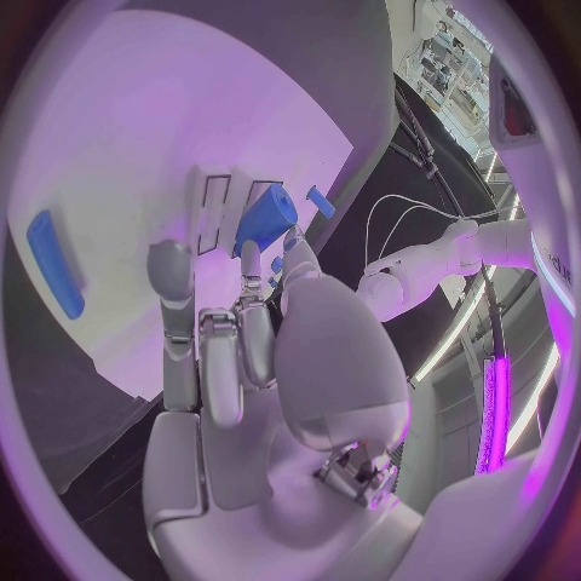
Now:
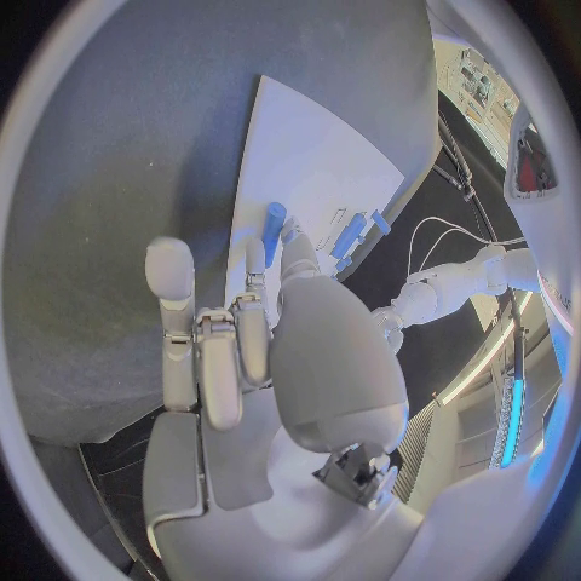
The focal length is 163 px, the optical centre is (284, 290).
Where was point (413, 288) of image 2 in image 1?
[373, 281]
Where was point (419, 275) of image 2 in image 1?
[379, 263]
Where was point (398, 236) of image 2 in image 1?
[351, 220]
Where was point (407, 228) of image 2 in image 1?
[362, 209]
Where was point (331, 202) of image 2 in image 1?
[198, 174]
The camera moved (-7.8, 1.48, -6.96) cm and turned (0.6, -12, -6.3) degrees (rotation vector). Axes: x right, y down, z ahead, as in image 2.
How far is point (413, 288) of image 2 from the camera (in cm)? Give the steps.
In image 1: (373, 281)
Lens distortion: too large to triangulate
Estimated depth: about 33.2 cm
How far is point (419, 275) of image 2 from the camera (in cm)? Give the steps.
In image 1: (379, 263)
Lens distortion: too large to triangulate
Estimated depth: about 34.2 cm
